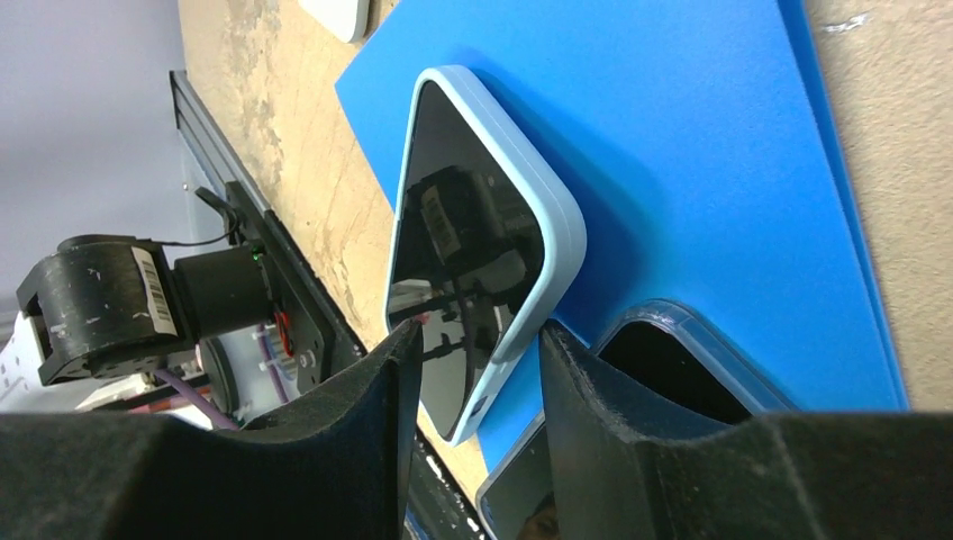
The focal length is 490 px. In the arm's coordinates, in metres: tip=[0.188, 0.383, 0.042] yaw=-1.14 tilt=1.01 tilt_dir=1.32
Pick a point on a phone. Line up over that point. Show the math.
Phone: at (488, 242)
Going straight down, the gripper lands at: (483, 326)
Gap right in the image ≈ 0.003 m
Gap up in the image ≈ 0.028 m
Image right, in the arm's axes = (cos(yaw), sin(yaw)) = (cos(-1.14), sin(-1.14)) = (0.418, -0.909)
Image up, in the arm's axes = (-sin(yaw), cos(yaw)) = (0.909, 0.418)
Move = gap right × image right + gap up × image up = 0.003 × (0.418, -0.909) + 0.028 × (0.909, 0.418) = (0.027, 0.009) m
Target = tip + move = (0.188, 0.383) + (0.027, 0.009) = (0.215, 0.392) m
Distance to move = √(0.027² + 0.009²) = 0.028 m
Lined up before moving (within 0.02 m)? 0.028 ≥ 0.02, so no
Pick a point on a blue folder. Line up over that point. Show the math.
Blue folder: at (660, 95)
Going straight down, the gripper lands at: (483, 326)
Gap right in the image ≈ 0.041 m
Gap up in the image ≈ 0.067 m
Image right, in the arm's axes = (cos(yaw), sin(yaw)) = (cos(-1.14), sin(-1.14)) = (0.418, -0.909)
Image up, in the arm's axes = (-sin(yaw), cos(yaw)) = (0.909, 0.418)
Move = gap right × image right + gap up × image up = 0.041 × (0.418, -0.909) + 0.067 × (0.909, 0.418) = (0.078, -0.009) m
Target = tip + move = (0.188, 0.383) + (0.078, -0.009) = (0.266, 0.374) m
Distance to move = √(0.078² + (-0.009)²) = 0.079 m
Lined up before moving (within 0.02 m)? 0.079 ≥ 0.02, so no
